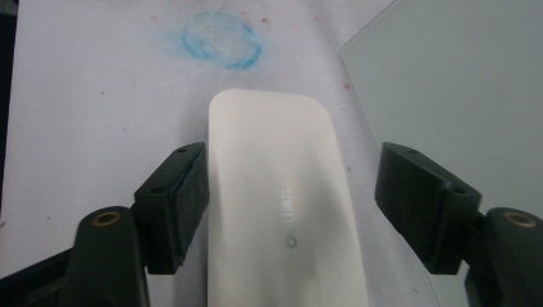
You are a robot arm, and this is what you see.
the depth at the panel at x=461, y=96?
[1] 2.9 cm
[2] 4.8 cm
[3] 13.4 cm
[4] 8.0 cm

3

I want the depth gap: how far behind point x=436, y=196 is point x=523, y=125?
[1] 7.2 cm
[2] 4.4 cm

2

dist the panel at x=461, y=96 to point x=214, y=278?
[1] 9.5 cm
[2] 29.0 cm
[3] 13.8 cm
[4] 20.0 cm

3

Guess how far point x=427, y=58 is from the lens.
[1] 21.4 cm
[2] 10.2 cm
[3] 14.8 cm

3

